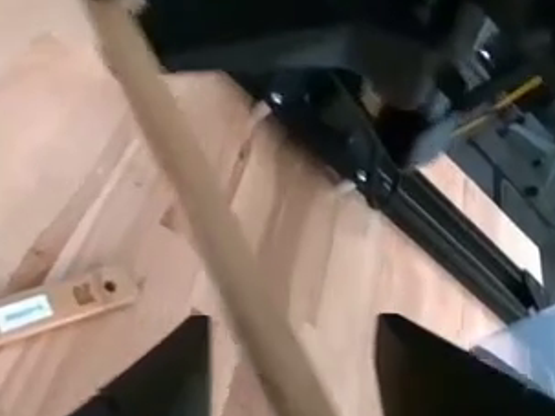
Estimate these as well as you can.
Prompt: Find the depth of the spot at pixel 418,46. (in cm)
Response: About 14.6 centimetres from the camera.

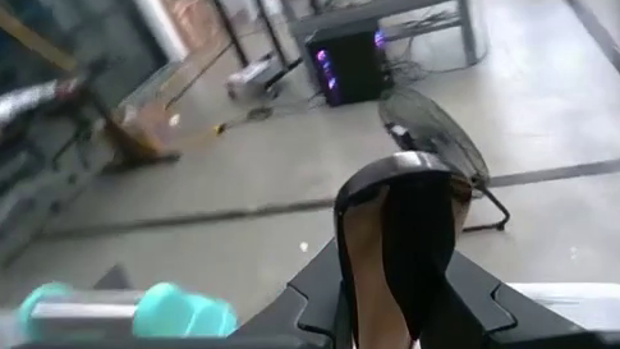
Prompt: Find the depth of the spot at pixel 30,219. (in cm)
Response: About 317.3 centimetres from the camera.

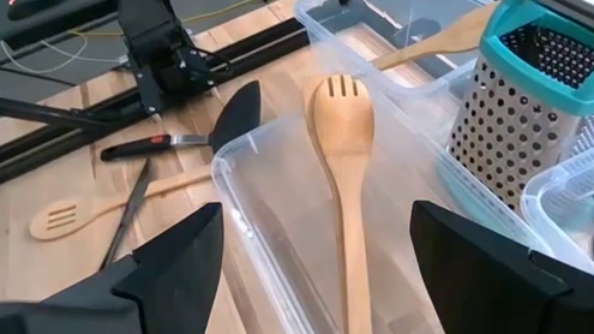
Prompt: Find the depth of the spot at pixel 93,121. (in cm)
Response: About 62.4 centimetres from the camera.

